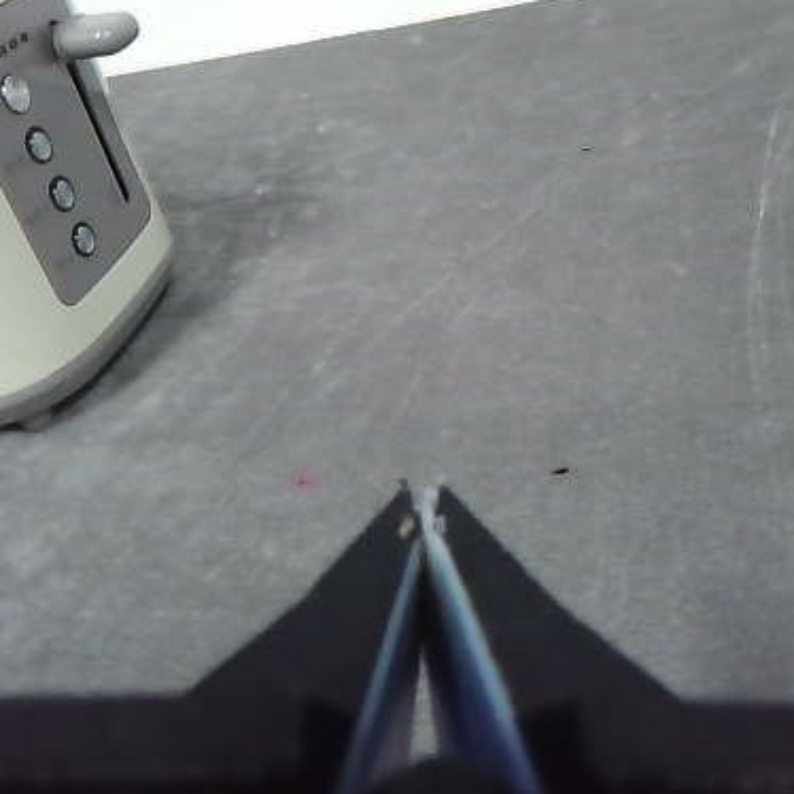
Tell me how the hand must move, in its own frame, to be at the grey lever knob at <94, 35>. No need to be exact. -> For the tool tip to get to the grey lever knob at <94, 35>, move it 13 cm to the left, 4 cm up and 28 cm forward.
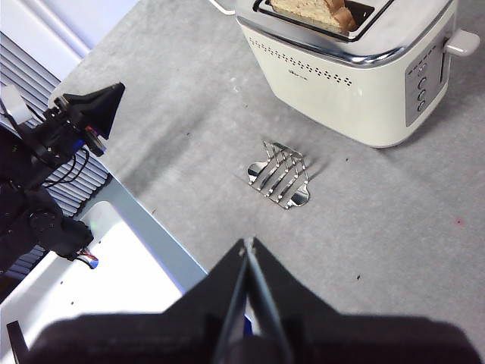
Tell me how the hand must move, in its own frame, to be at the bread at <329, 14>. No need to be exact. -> For the tool tip to get to the bread at <329, 14>, move it 8 cm to the right, 10 cm up and 29 cm forward.
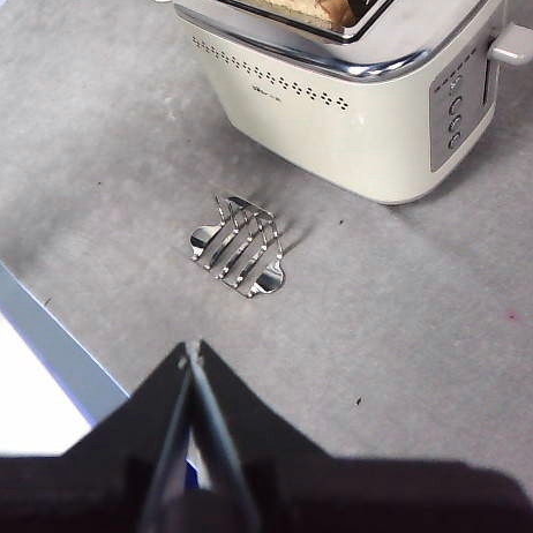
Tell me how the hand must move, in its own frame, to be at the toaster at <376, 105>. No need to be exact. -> For the tool tip to get to the toaster at <376, 105>, move it 12 cm to the right, 4 cm up and 26 cm forward.
